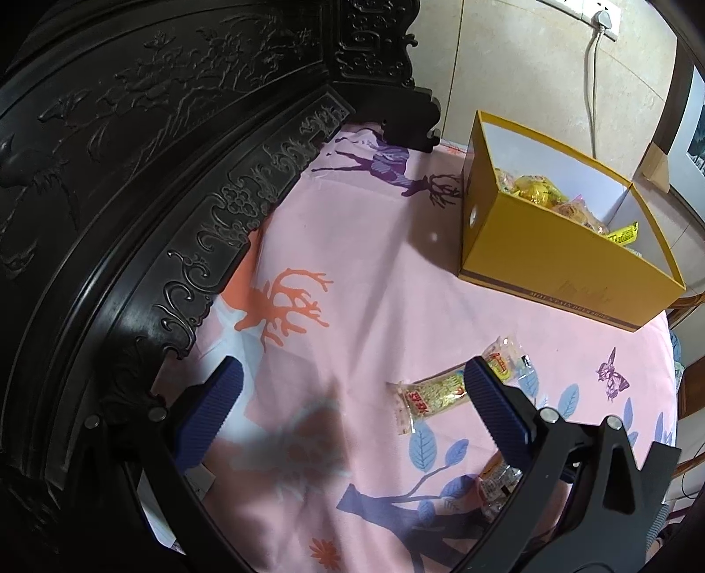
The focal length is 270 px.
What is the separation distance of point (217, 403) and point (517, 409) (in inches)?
4.12

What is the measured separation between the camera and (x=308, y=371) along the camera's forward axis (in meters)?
0.208

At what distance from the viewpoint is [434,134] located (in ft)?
1.372

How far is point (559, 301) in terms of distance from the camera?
25.0 cm

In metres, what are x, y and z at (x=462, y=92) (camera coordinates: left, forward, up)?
(-0.209, 0.391, 0.357)

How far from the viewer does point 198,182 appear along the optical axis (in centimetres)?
20.1

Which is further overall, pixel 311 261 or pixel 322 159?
pixel 322 159

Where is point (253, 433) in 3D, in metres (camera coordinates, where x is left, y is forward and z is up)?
(0.084, 0.191, -0.129)

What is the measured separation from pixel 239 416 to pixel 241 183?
21.7 centimetres

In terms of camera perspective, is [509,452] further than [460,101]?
No

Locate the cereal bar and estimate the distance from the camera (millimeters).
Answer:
[434,392], 196 millimeters

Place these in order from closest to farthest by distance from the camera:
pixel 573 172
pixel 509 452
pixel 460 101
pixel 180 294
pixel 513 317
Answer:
pixel 509 452
pixel 180 294
pixel 513 317
pixel 573 172
pixel 460 101

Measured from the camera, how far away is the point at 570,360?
0.732ft

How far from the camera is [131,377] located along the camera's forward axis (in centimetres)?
13.6

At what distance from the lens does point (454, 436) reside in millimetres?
193

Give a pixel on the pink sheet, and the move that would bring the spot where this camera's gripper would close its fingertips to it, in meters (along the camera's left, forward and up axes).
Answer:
(375, 273), offset (-0.024, 0.155, 0.042)

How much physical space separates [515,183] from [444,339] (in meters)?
0.275

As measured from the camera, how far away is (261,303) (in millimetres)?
251

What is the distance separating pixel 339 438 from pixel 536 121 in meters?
0.600
